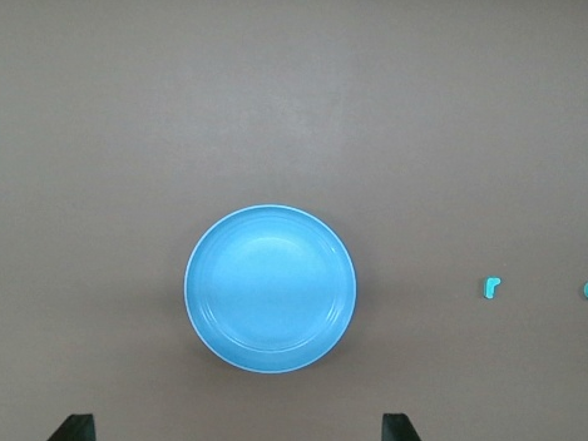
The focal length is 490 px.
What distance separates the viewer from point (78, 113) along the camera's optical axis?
55.9cm

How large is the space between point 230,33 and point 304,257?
272mm

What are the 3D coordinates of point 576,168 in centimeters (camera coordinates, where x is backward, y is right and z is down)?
(-58.5, 33.0, -6.1)

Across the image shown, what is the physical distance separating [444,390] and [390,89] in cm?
36.7

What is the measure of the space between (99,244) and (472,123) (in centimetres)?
46.1

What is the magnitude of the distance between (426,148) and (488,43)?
0.449ft

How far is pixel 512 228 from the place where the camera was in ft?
1.925

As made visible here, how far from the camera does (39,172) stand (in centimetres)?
56.1

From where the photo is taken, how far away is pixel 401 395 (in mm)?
593

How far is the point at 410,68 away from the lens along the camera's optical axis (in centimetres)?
57.1

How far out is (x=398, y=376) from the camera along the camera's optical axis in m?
0.591

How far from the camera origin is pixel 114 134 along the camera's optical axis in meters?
0.562

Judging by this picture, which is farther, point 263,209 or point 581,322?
point 581,322

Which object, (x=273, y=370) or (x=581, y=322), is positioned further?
(x=581, y=322)

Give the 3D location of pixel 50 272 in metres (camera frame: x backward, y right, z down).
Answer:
(-0.568, -0.293, 0.063)

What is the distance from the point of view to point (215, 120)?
566mm

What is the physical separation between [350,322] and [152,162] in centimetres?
30.3

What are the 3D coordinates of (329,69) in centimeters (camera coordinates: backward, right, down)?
(-56.7, 4.0, -17.3)

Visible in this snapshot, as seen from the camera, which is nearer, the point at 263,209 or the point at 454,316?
the point at 263,209

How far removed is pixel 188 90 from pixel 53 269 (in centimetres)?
26.8

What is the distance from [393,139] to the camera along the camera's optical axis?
575 millimetres
